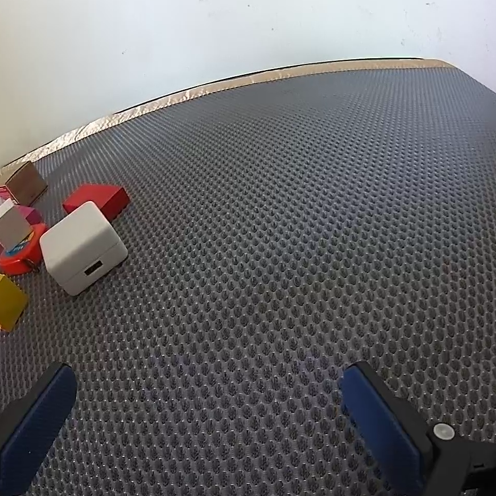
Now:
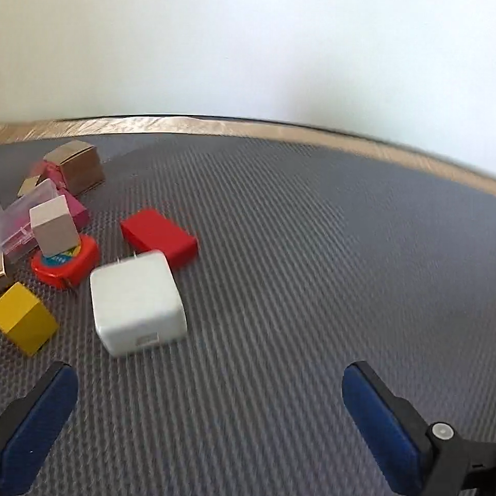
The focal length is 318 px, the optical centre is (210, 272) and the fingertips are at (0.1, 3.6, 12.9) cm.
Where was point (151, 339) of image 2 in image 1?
[97, 267]
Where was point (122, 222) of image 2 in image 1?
[64, 203]
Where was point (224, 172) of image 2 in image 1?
[144, 140]
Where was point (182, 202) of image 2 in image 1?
[112, 172]
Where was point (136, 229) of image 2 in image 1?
[75, 201]
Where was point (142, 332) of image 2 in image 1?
[88, 263]
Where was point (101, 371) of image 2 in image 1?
[65, 312]
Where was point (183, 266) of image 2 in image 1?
[119, 214]
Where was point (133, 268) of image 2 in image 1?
[71, 220]
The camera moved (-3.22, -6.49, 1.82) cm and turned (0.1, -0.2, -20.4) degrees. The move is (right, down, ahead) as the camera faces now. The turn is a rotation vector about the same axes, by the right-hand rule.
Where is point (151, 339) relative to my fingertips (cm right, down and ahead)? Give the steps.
Same point in image 1: (97, 267)
Lens distortion: small
Without the rotation = (97, 267) rotated by (-0.1, 0.2, 20.4) degrees = (107, 229)
Parallax in y = 229 - 339 = -110 px
Pixels from centre = 229 - 272 = -43 px
Depth = (focal length * move down - pixels from centre * move ahead) / parallax = (318 * (-6.49) - (-43) * 1.82) / (-110) = (-2063.82 - (-78.26)) / (-110) = -1985.56 / (-110) = 18.1 cm
Right of the camera = (x - centre x) * depth / focal length = (151 - 210) * 18.1 / 318 = -3.4 cm
Down from the camera = (y - centre y) * depth / focal length = (339 - 272) * 18.1 / 318 = 3.8 cm
From the fingertips = (right, down, depth) - fingertips = (-3.4, 3.8, 18.1) - (0.1, 3.6, 12.9) = (-3.5, 0.2, 5.2) cm
Between the fingers? no
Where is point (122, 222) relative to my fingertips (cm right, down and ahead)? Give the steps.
Same point in image 1: (64, 203)
Lens distortion: too large to triangulate
Depth by eye ≈ 24.2 cm
Right of the camera ≈ -7.0 cm
Down from the camera ≈ -3.9 cm
From the fingertips = (right, down, depth) - fingertips = (-7.0, -3.9, 24.2) - (0.1, 3.6, 12.9) = (-7.1, -7.5, 11.3) cm
Between the fingers? no
